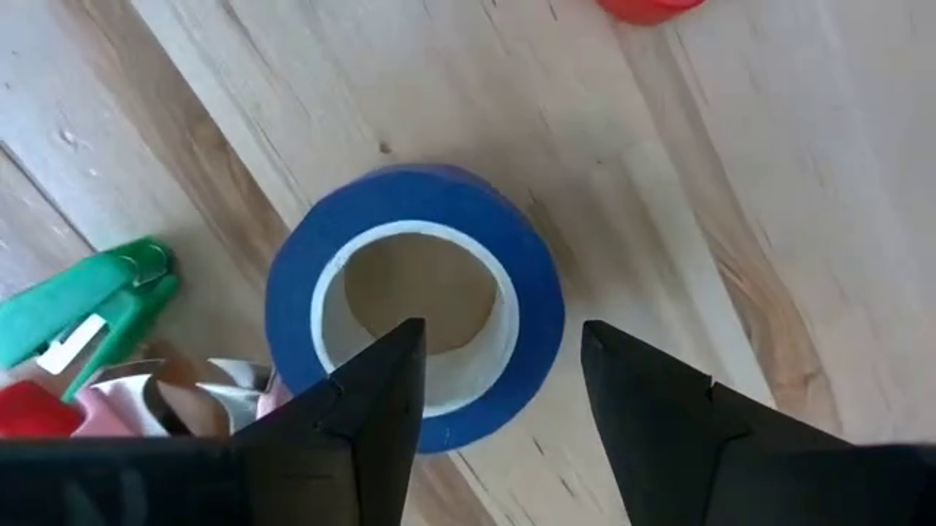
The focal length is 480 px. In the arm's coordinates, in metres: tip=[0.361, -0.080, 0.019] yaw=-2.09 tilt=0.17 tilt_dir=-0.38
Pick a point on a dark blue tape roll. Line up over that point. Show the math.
Dark blue tape roll: at (533, 307)
Where the gripper would land: (515, 349)
Gap right in the image ≈ 0.003 m
Gap up in the image ≈ 0.013 m
Image right, in the arm's axes = (cos(yaw), sin(yaw)) = (cos(-2.09), sin(-2.09)) = (-0.496, -0.868)
Image up, in the arm's axes = (-sin(yaw), cos(yaw)) = (0.868, -0.496)
Move = gap right · image right + gap up · image up = 0.003 · (-0.496, -0.868) + 0.013 · (0.868, -0.496) = (0.010, -0.009) m
New position = tip + move = (0.361, -0.080) + (0.010, -0.009) = (0.371, -0.089) m
Length of the move = √(0.010² + (-0.009)²) = 0.013 m
Lined up already (within 0.02 m)? 0.013 < 0.02, so yes
